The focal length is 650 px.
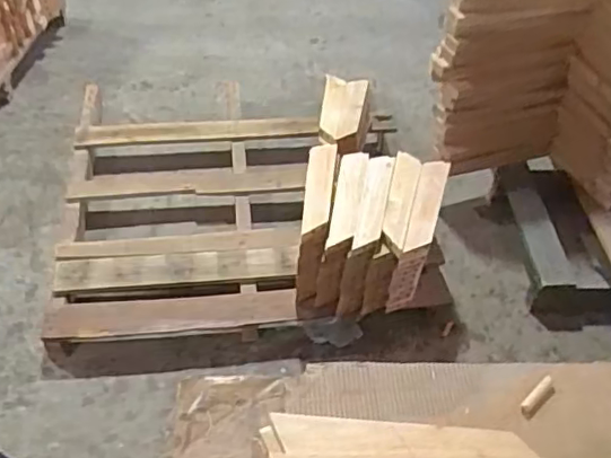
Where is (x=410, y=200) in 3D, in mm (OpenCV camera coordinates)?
(232, -64, 1427)

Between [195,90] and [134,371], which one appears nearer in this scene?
[134,371]

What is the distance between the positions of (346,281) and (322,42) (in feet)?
3.74

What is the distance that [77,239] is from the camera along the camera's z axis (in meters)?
1.68

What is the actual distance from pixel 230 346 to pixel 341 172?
51.5 centimetres

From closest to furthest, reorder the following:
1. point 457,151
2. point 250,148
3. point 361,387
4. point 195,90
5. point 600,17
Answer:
point 361,387 → point 600,17 → point 457,151 → point 250,148 → point 195,90

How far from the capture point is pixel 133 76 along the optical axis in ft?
7.44

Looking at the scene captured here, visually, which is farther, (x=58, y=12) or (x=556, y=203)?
(x=58, y=12)

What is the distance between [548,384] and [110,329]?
1.04 metres

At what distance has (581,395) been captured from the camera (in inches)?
30.85

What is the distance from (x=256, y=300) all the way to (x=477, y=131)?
73.3 centimetres

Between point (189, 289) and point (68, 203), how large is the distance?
1.426ft

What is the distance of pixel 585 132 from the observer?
1680 millimetres

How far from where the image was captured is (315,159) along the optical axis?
1.57 metres

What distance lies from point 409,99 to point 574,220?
662 millimetres

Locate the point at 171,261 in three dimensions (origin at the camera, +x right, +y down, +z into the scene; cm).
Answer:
(-33.6, 8.0, 161.9)

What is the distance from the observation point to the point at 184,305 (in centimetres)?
157.3

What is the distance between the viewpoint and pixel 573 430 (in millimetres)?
760

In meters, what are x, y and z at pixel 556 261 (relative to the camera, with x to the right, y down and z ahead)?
(0.643, 0.083, 1.649)

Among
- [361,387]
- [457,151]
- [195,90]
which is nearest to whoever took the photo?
[361,387]

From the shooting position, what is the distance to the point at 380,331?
5.489 ft

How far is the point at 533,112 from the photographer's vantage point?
1.72 meters

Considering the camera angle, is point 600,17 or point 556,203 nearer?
point 600,17
